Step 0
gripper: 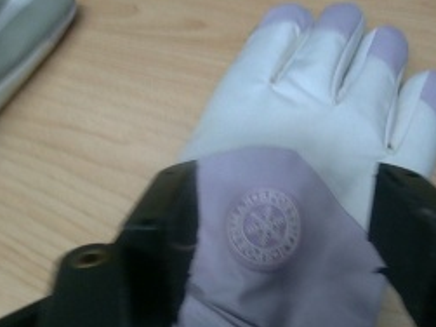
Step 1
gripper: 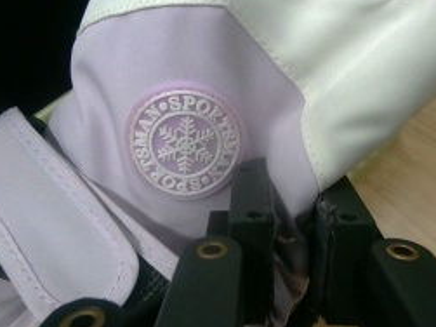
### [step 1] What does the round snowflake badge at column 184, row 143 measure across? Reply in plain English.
The round snowflake badge at column 184, row 143 is roughly 0.026m across.

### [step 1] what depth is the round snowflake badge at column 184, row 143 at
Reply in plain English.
Measured from the camera, the round snowflake badge at column 184, row 143 is 0.090m away.

